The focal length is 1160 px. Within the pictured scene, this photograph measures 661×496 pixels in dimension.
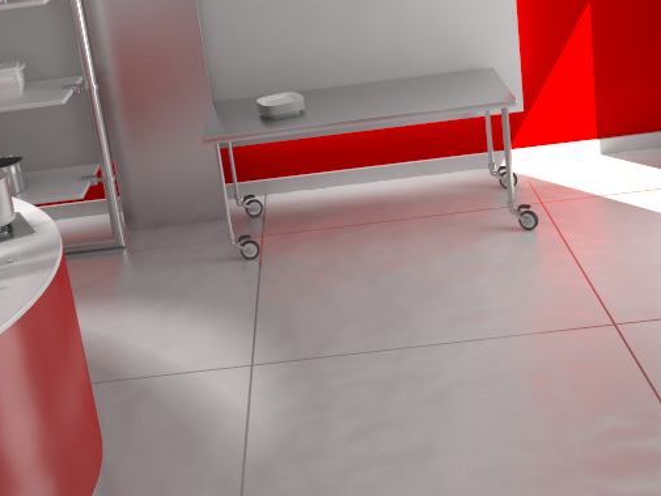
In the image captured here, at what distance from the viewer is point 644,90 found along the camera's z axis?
6741mm

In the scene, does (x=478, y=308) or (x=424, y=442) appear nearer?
(x=424, y=442)

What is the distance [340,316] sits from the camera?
17.1 ft

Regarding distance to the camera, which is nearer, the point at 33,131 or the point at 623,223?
the point at 623,223

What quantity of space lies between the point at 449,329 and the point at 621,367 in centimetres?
77

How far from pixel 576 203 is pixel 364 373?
6.61 ft

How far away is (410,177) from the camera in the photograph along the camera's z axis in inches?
271

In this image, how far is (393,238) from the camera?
5999 millimetres

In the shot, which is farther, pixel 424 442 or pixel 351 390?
pixel 351 390

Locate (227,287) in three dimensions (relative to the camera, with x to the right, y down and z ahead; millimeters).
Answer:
(-505, 190, 5662)

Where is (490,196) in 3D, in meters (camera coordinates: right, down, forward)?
(0.87, -0.28, 6.41)

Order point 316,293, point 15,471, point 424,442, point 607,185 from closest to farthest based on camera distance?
point 15,471, point 424,442, point 316,293, point 607,185

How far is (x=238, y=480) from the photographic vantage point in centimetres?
406

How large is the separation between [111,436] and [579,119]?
359 centimetres

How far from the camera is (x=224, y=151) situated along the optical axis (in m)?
6.81

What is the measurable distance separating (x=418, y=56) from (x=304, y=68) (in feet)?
2.05

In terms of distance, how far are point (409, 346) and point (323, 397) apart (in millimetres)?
506

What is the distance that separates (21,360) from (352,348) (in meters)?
1.78

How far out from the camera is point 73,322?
3.92 meters

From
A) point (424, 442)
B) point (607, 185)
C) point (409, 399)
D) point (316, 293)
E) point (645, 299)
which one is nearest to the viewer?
point (424, 442)

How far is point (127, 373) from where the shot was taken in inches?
194

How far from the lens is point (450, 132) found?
680cm

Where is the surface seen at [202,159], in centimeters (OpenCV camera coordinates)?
(-72, -50, 643)
